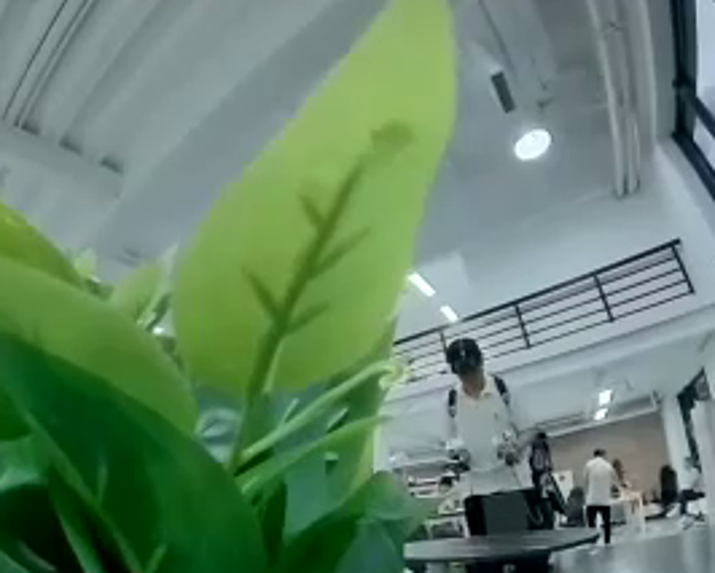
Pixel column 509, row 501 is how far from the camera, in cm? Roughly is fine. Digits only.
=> 154
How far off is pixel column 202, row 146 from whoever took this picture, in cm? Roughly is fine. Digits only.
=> 170
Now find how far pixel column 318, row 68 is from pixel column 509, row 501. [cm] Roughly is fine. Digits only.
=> 178
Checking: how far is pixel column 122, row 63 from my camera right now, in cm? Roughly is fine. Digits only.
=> 148
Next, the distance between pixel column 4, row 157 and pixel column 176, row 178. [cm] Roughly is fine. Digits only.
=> 81
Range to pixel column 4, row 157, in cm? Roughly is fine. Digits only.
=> 136
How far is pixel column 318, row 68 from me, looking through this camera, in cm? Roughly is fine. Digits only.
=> 157
